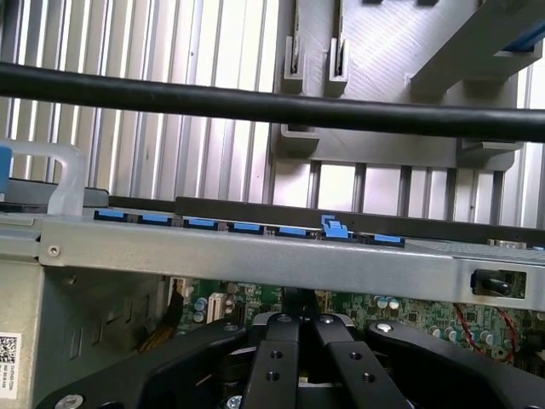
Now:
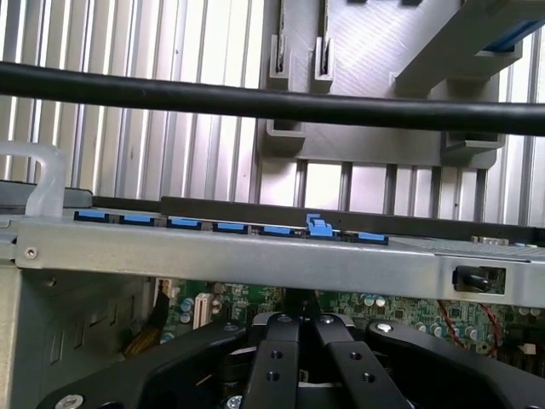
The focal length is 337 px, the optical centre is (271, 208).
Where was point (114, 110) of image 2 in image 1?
[129, 112]
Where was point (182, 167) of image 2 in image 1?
[197, 168]
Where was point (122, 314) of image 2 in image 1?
[137, 312]
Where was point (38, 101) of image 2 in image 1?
[58, 103]
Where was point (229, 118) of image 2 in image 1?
[242, 121]
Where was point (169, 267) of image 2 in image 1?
[185, 267]
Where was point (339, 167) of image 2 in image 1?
[353, 168]
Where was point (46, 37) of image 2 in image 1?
[66, 40]
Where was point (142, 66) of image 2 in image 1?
[158, 68]
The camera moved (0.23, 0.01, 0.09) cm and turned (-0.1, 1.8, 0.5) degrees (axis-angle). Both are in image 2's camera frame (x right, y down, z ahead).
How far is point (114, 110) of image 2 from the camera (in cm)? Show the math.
In image 1: (129, 112)
Lens distortion: small
Without the rotation = (129, 112) rotated by (0.1, -1.8, -0.5) degrees = (115, 111)
Parallax in x = 115 − 114 = 1 px, too small to triangulate
Depth ≈ 29.8 cm
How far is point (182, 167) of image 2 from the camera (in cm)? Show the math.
In image 1: (197, 168)
Lens distortion: small
Without the rotation = (197, 168) rotated by (0.1, -1.8, -0.5) degrees = (185, 168)
Parallax in x = 185 − 182 = 3 px, too small to triangulate
Depth ≈ 29.6 cm
